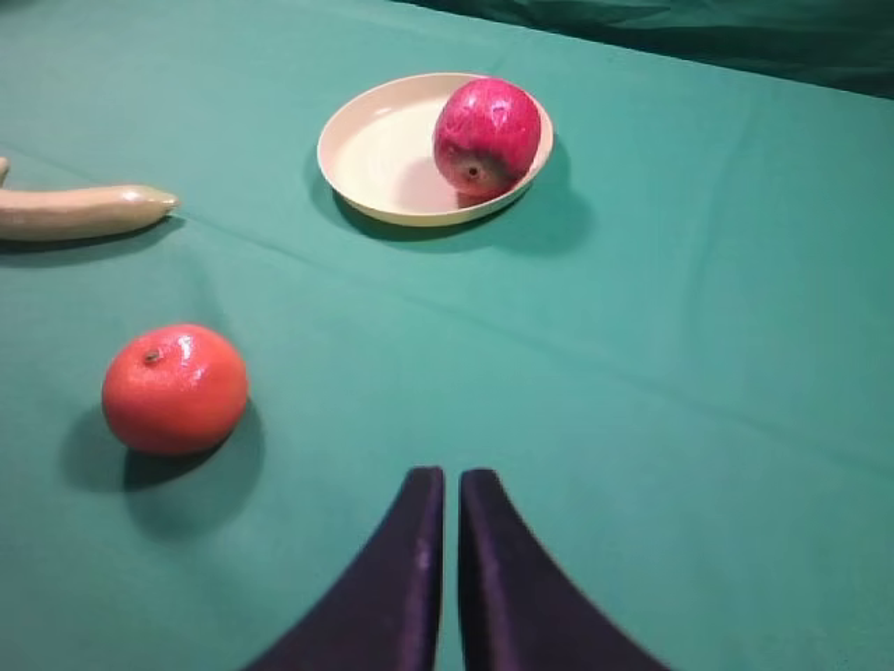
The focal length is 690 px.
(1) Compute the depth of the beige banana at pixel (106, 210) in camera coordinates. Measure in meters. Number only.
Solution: 0.502
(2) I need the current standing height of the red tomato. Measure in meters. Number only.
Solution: 0.057
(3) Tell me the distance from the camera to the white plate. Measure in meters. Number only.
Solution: 0.560
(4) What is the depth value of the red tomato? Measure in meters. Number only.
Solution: 0.363
